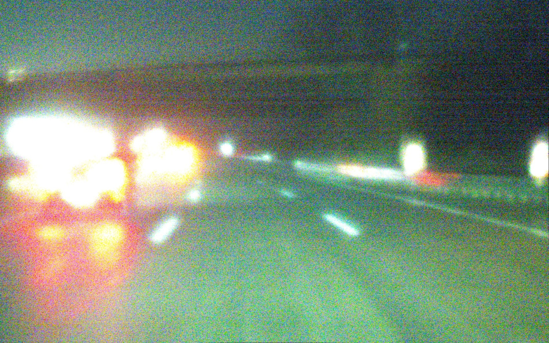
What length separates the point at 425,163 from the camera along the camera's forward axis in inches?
1656

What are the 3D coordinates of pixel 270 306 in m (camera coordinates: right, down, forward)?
(-0.02, 1.41, 10.04)

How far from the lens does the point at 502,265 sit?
13629mm

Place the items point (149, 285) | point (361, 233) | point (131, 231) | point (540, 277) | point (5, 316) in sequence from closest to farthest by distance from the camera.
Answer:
point (5, 316), point (149, 285), point (540, 277), point (361, 233), point (131, 231)

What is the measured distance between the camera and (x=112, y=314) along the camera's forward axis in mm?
9591

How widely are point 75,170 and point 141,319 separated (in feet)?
39.7

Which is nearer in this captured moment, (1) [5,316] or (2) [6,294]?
(1) [5,316]

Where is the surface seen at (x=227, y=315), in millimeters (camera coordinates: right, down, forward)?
(-430, 1401, 9395)

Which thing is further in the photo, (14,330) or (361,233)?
(361,233)

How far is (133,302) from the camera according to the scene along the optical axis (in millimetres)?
10316

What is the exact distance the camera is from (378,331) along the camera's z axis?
8.64 meters

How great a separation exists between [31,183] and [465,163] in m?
29.3

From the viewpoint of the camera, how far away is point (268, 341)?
8.10 meters

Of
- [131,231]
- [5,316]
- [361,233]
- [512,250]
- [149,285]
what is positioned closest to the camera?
[5,316]

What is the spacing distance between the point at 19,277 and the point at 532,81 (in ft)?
114

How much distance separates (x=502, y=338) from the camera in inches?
329

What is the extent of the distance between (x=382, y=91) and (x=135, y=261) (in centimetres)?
4772

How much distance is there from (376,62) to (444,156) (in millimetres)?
19179

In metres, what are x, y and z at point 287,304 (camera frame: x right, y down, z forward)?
(0.16, 1.42, 10.22)

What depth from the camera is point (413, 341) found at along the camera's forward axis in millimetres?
8097

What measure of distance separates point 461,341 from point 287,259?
6275 mm

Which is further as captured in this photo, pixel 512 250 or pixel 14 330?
pixel 512 250

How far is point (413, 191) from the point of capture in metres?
42.2
